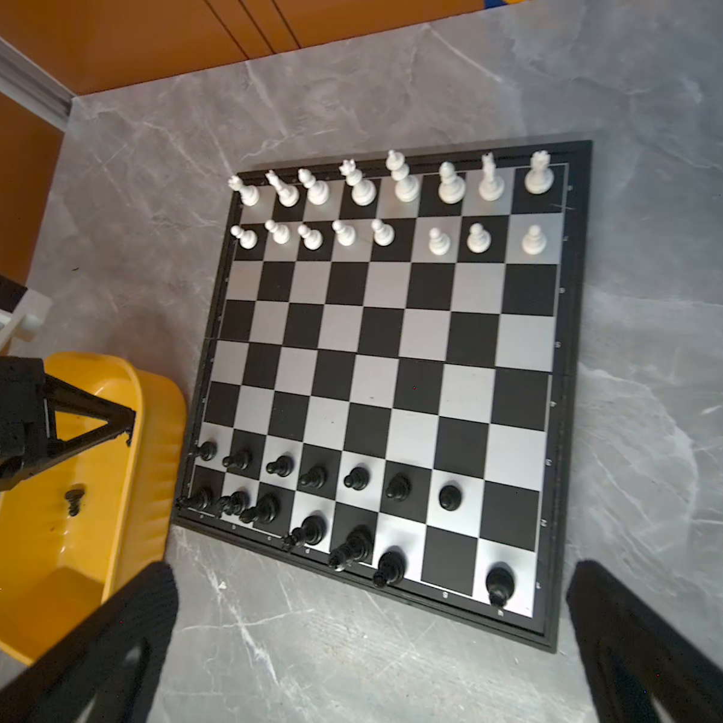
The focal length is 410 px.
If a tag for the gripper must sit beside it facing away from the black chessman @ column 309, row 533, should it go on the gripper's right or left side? right
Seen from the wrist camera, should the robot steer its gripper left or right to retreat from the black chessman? right
